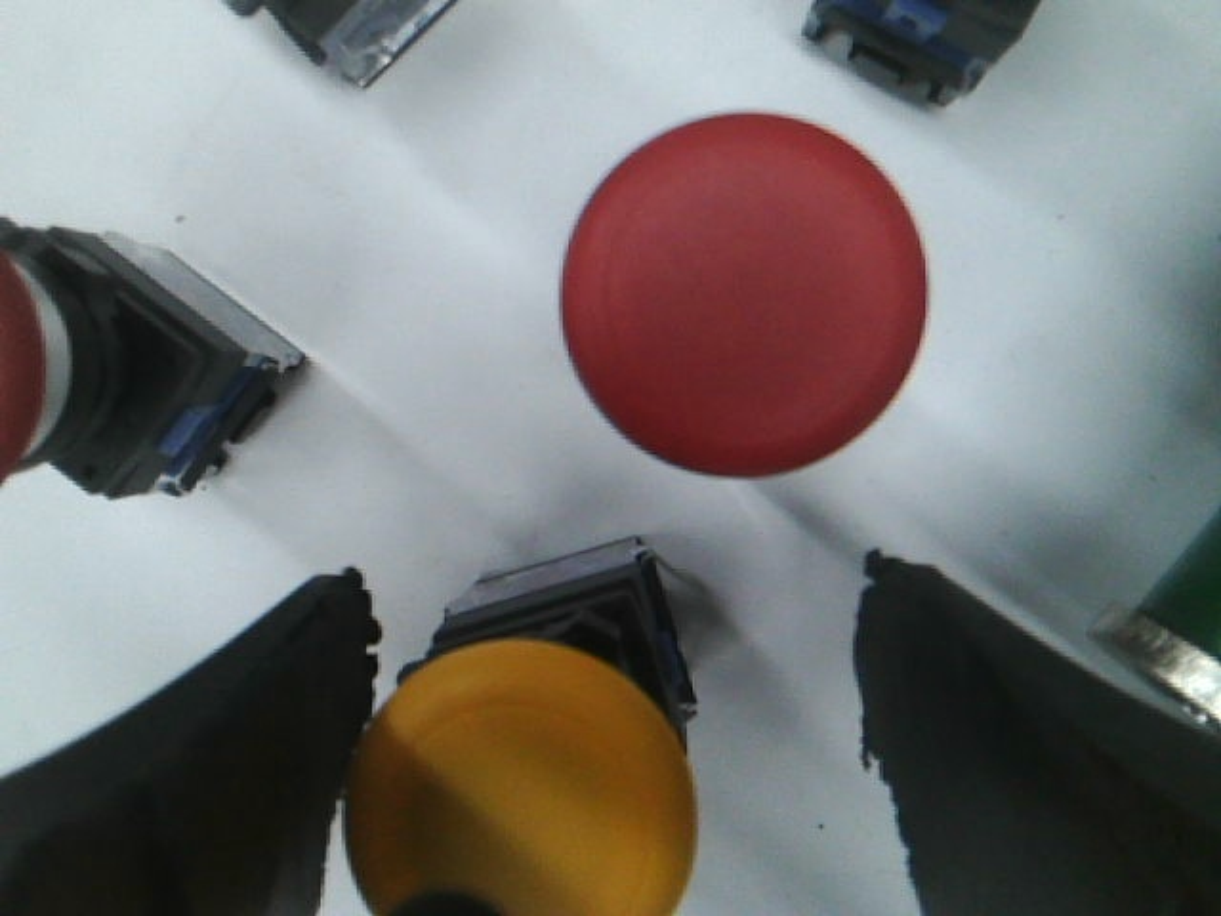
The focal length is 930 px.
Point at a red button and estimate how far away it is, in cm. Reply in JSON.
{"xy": [745, 291], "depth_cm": 9.6}
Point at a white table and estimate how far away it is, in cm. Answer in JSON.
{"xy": [1069, 287], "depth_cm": 16.8}
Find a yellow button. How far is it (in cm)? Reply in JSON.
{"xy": [519, 779], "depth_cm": 9.9}
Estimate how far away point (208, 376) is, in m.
0.142
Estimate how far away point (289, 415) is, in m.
0.174
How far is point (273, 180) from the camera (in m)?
0.173
